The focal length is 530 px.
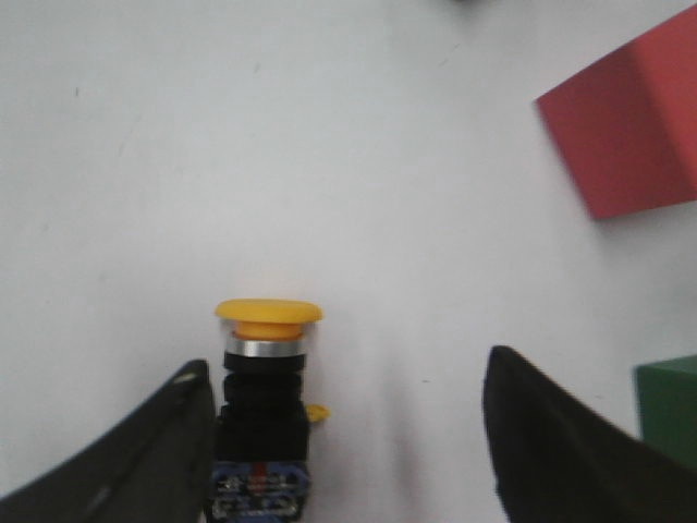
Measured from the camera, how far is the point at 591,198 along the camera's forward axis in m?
0.217

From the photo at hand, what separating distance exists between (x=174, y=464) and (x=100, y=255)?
4.57 inches

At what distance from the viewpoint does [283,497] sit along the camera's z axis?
0.515 feet

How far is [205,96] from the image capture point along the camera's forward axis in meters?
0.193

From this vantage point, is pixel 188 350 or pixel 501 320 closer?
pixel 188 350

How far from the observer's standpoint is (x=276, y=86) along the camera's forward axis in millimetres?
198

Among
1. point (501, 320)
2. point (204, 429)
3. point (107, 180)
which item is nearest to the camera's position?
point (204, 429)

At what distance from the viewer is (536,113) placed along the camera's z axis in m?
0.220

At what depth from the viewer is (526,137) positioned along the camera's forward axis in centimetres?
21.9

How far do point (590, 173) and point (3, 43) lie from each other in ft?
0.712

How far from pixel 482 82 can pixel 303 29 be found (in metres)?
0.074

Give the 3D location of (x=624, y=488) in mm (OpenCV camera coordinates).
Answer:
(33, 29, 66)

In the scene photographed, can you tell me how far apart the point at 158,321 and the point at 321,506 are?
0.293 ft

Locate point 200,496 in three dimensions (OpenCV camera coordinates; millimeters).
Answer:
(-29, 47, 102)

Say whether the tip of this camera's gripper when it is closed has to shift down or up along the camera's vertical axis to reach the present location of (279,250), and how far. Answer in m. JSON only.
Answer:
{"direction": "up", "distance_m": 0.032}

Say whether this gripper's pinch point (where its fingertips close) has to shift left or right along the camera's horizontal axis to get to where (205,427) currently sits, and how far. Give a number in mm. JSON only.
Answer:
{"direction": "left", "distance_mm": 29}

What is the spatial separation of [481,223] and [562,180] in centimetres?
4.0

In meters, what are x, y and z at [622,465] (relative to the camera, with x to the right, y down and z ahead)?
(0.036, 0.029, 0.071)

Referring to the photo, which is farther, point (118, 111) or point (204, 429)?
point (118, 111)

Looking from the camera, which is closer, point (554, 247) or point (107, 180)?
point (107, 180)

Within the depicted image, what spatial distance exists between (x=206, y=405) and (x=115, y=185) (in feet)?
0.365

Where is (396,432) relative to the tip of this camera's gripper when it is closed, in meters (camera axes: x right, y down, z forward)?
(0.016, 0.037, 0.086)

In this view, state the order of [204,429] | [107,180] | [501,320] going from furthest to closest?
1. [501,320]
2. [107,180]
3. [204,429]

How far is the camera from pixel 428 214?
0.209 metres

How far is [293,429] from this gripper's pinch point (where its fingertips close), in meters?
0.048

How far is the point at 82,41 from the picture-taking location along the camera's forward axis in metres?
0.185

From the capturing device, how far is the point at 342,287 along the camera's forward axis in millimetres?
201
